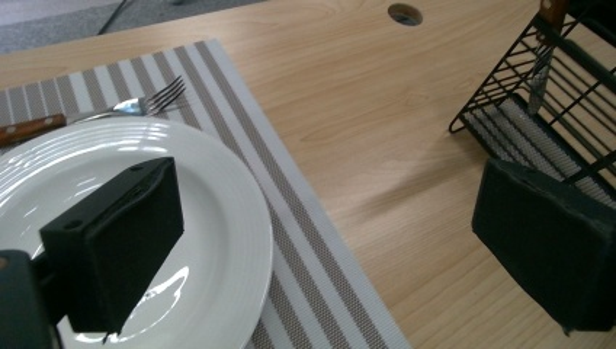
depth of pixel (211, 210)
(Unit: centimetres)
Around 23.2cm.
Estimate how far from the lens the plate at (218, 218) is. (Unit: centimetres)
Looks like 22.7cm.
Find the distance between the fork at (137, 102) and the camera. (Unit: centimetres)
Roughly 29.5cm from the viewpoint.
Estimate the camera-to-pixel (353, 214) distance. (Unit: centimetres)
About 26.7cm from the camera.
